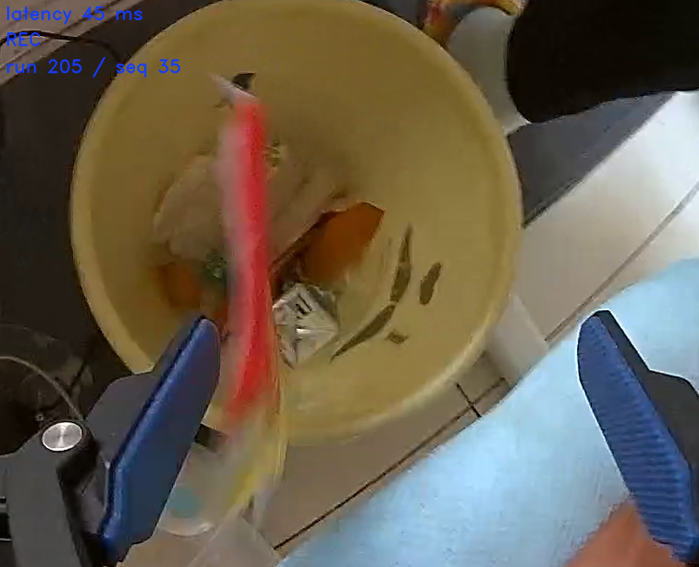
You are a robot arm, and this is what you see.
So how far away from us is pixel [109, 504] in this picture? 2.8 inches
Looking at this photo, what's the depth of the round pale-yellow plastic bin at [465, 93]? 10.9 inches
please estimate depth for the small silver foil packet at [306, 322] 15.0 inches
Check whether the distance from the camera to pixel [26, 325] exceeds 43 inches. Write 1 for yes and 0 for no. 0
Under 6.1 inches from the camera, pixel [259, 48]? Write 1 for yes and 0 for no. 0
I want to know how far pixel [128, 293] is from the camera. 11.0 inches
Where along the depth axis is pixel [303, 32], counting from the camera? 11.2 inches
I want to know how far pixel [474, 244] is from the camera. 12.3 inches
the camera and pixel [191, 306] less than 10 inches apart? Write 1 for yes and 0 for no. 0
